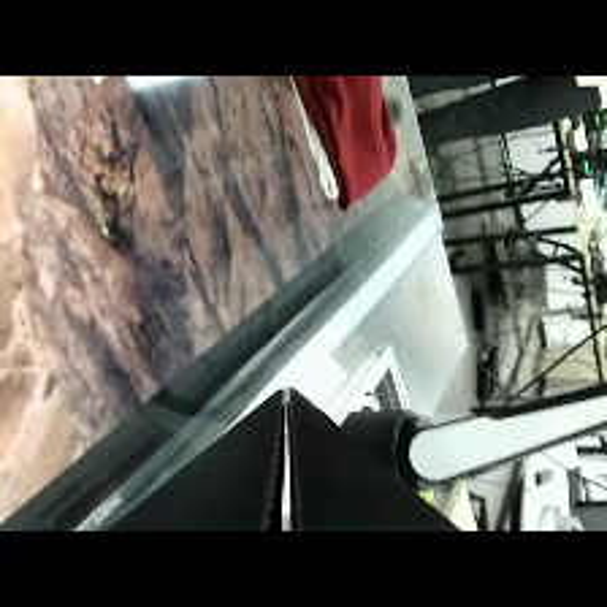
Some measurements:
| the spot at pixel column 204, row 109 observed depth | 0.619 m |
| distance camera to the spot at pixel column 134, row 445 | 0.526 m |
| more remote of the spot at pixel column 421, row 364 and the spot at pixel column 453, row 296 | the spot at pixel column 453, row 296 |
| the spot at pixel column 318, row 329 z-depth | 0.770 m |
| Euclidean distance the spot at pixel column 421, row 364 to the spot at pixel column 318, row 329 | 0.311 m |
| the spot at pixel column 93, row 307 camera distance | 0.494 m |
| the spot at pixel column 163, row 437 distance to camera | 0.553 m |
